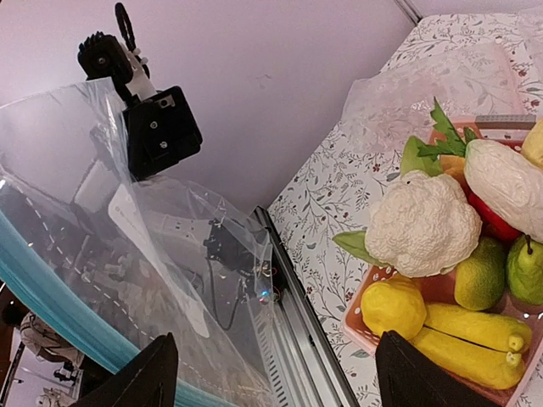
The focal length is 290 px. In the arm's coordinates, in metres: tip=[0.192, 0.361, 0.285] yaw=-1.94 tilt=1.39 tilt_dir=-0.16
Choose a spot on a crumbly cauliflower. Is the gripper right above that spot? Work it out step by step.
Crumbly cauliflower: at (425, 226)
Going straight down, the gripper lands at: (473, 380)
Offset right in the image ≈ 0.038 m (measured in the arm's xy plane; from this camera angle, the point appears left of the landing spot)
Offset up in the image ≈ 0.118 m
Image right, in the arm's axes = (cos(yaw), sin(yaw)) = (cos(-1.94), sin(-1.94)) = (-0.361, -0.933)
Image up, in the arm's axes = (-sin(yaw), cos(yaw)) = (0.933, -0.361)
Move = offset right × image right + offset up × image up = 0.038 × (-0.361, -0.933) + 0.118 × (0.933, -0.361) = (0.096, -0.078) m
New position = tip + move = (0.192, 0.361) + (0.096, -0.078) = (0.288, 0.283) m
Length of the move = √(0.096² + (-0.078)²) = 0.124 m
Lined up (within 0.02 m)? 0.124 ≥ 0.02, so no
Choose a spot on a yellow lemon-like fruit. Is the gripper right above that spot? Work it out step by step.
Yellow lemon-like fruit: at (393, 305)
Going straight down, the gripper lands at: (473, 380)
Offset right in the image ≈ -0.031 m
Offset up in the image ≈ 0.088 m
Image right, in the arm's axes = (cos(yaw), sin(yaw)) = (cos(-1.94), sin(-1.94)) = (-0.361, -0.933)
Image up, in the arm's axes = (-sin(yaw), cos(yaw)) = (0.933, -0.361)
Move = offset right × image right + offset up × image up = -0.031 × (-0.361, -0.933) + 0.088 × (0.933, -0.361) = (0.093, -0.003) m
New position = tip + move = (0.192, 0.361) + (0.093, -0.003) = (0.285, 0.358) m
Length of the move = √(0.093² + (-0.003)²) = 0.093 m
Lined up (within 0.02 m)? 0.093 ≥ 0.02, so no
